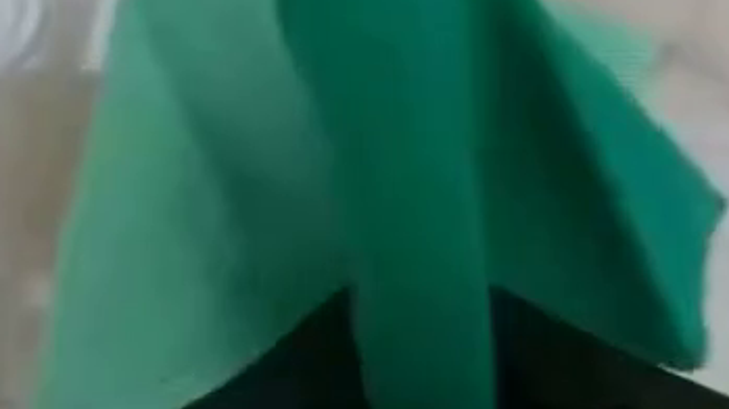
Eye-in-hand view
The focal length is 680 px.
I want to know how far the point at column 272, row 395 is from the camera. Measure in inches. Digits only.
2.4
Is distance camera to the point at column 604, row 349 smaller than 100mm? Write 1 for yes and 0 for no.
1
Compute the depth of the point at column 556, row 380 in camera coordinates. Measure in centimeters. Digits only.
6.7
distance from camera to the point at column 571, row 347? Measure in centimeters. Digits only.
7.3
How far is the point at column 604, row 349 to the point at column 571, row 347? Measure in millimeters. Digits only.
3
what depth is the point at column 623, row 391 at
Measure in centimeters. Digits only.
6.4
